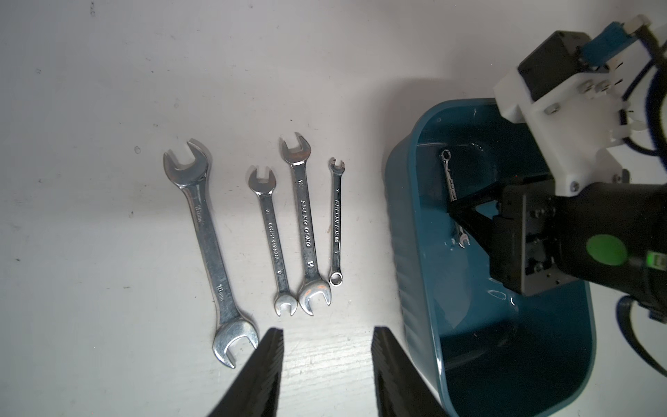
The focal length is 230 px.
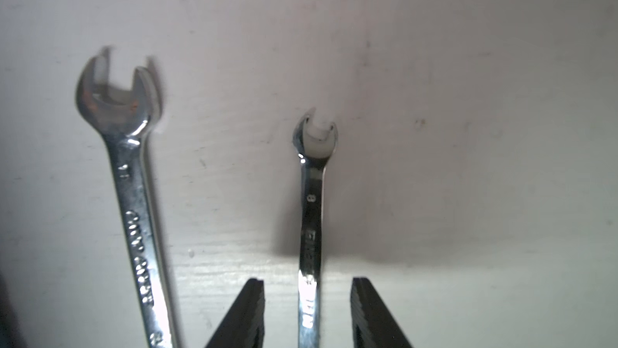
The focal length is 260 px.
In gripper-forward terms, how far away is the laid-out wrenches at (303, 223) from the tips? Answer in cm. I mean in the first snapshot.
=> 12.1 cm
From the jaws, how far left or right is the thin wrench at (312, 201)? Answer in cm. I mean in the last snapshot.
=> 0.3 cm to the right
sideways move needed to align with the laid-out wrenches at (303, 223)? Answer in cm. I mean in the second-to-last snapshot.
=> 2.5 cm to the left
